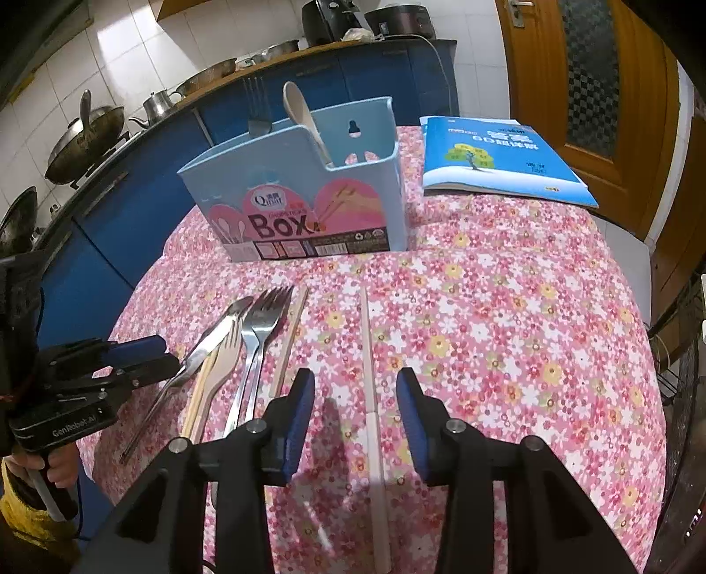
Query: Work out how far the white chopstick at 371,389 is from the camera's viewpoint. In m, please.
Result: I'd estimate 0.145 meters.
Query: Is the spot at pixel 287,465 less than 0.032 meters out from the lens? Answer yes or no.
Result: no
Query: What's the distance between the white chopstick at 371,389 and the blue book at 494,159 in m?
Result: Close to 0.288 meters.
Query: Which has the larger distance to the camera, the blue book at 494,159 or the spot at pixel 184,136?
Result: The spot at pixel 184,136.
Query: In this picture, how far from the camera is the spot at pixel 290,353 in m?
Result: 0.173 meters or so.
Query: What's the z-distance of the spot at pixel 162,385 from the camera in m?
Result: I'd estimate 0.185 meters.
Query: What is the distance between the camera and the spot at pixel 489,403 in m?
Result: The spot at pixel 489,403 sits about 0.122 meters away.
